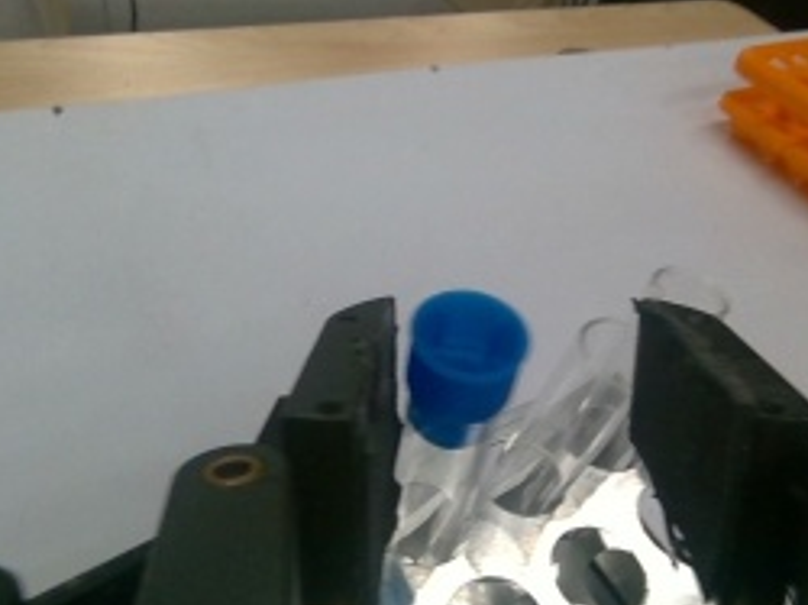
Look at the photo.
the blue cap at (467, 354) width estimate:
0.6 inches
